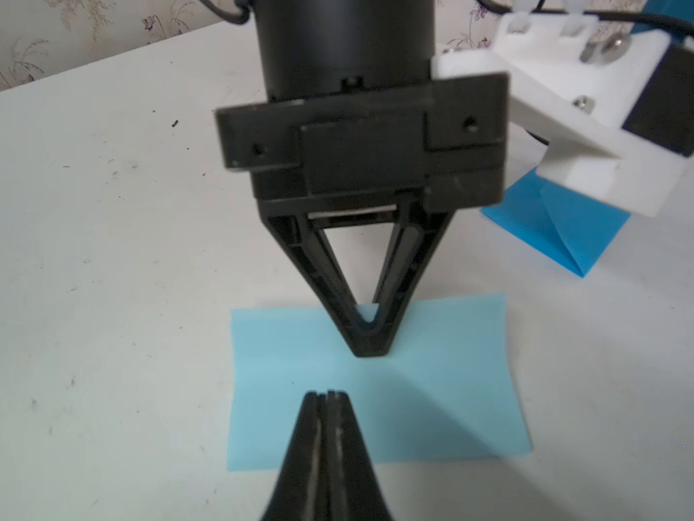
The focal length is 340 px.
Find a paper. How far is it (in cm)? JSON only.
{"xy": [431, 396], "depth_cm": 14.8}
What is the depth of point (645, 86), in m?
0.105
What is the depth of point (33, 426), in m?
0.149
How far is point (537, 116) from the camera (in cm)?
10.6
